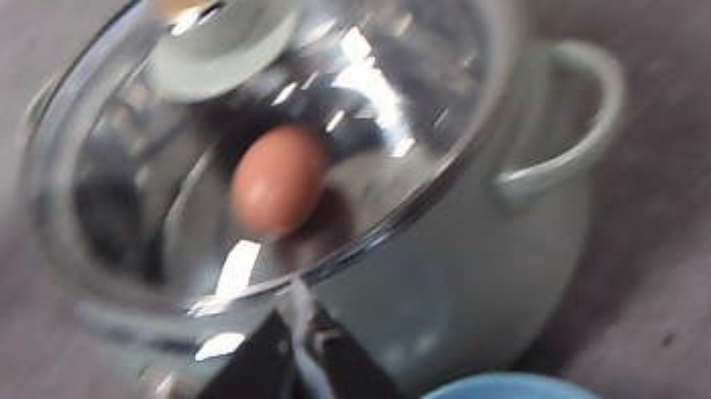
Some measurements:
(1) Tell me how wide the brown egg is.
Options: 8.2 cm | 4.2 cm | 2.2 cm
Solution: 4.2 cm
